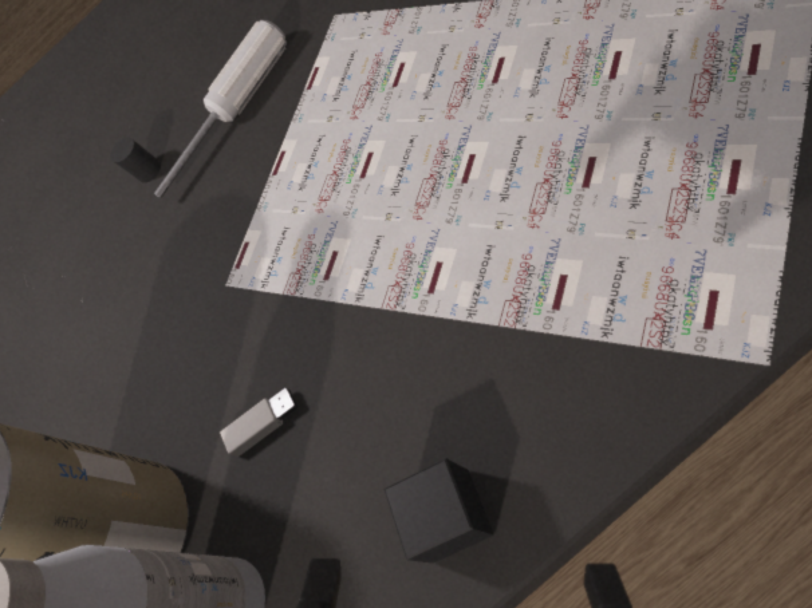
Seen from the wrist camera, the screwdriver sits off the gripper axis vertically, at 13 cm up.
From where the picture was taken, the bottle is about 24 cm away.
For a straight-on approach to the bottle, shift the end effector 12 cm left and 6 cm down.
Horizontally, the can at (83, 498) is offset from the gripper to the left.
From the lens, the screwdriver is about 43 cm away.
In the camera picture, the vertical way to aim at the sheet of paper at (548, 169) is up.
The cylinder at (136, 160) is positioned to the gripper's left.
To center the surface at (399, 275) on the tool axis, the gripper moves 3 cm left and 3 cm up.
